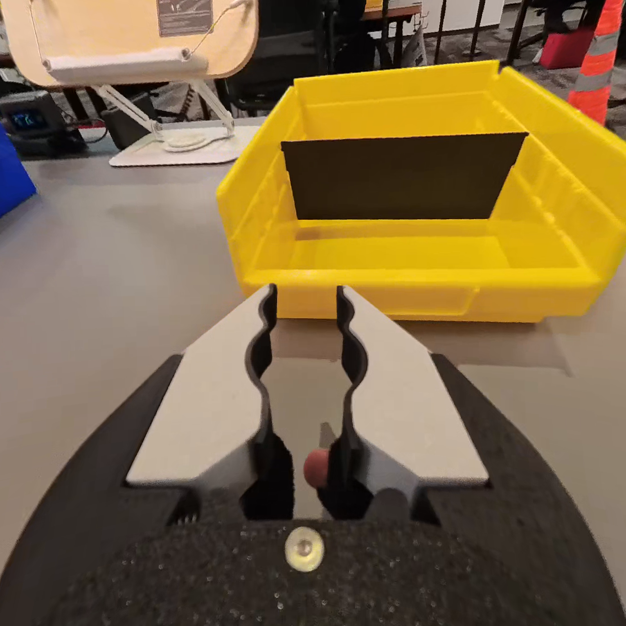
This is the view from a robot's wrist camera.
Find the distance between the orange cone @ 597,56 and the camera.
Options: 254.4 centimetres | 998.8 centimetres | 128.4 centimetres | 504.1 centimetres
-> 128.4 centimetres
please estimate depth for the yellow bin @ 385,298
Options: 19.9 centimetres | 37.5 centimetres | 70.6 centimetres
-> 19.9 centimetres
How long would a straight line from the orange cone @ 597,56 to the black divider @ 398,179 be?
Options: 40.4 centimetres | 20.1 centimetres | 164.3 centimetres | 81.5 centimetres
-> 164.3 centimetres
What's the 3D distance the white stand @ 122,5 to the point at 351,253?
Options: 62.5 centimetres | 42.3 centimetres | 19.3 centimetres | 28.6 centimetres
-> 42.3 centimetres
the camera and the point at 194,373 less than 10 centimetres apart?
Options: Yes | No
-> Yes
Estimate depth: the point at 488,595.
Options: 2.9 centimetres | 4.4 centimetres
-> 4.4 centimetres
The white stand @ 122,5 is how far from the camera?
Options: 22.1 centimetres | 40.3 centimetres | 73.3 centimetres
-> 40.3 centimetres
